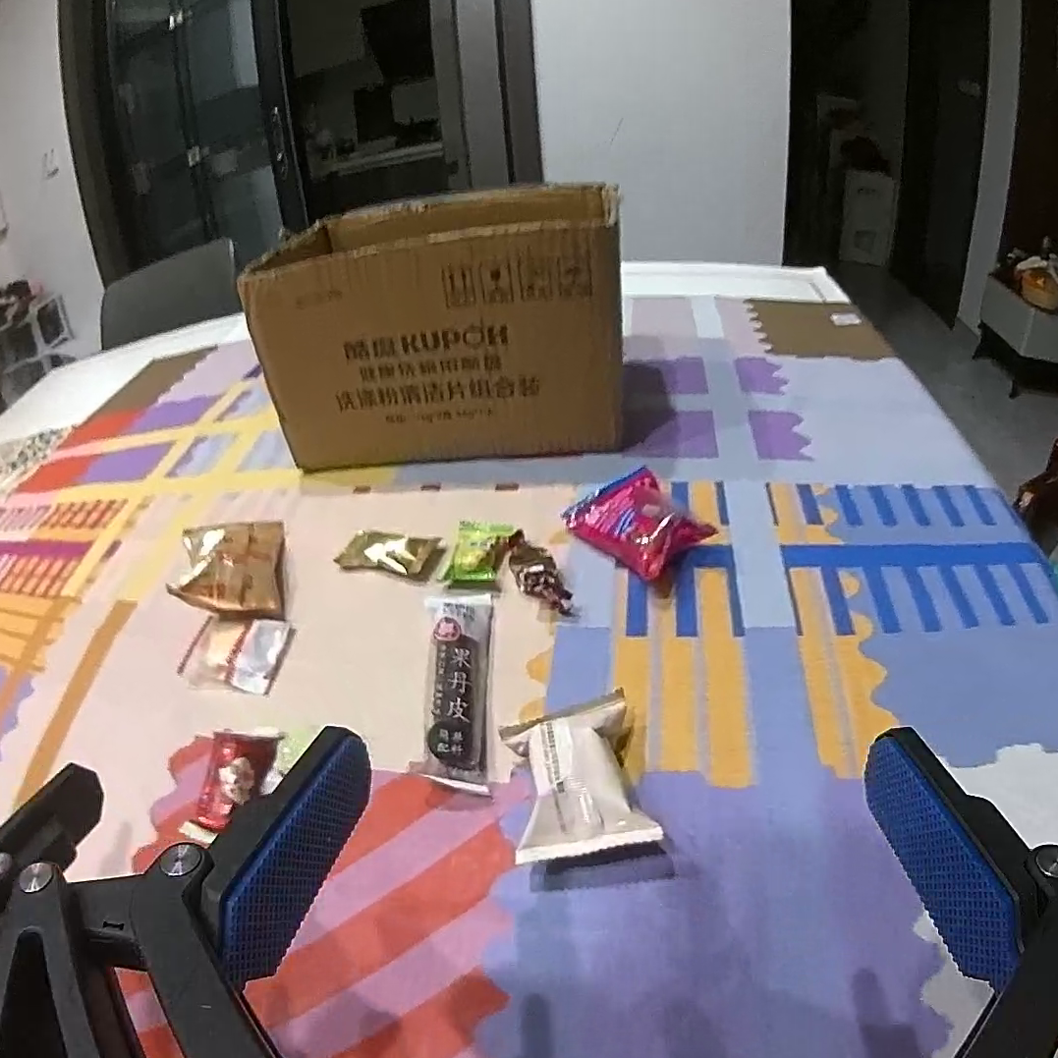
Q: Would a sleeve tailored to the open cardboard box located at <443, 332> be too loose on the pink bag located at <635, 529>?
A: Yes
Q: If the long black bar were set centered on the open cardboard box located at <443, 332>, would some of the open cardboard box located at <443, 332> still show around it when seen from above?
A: Yes
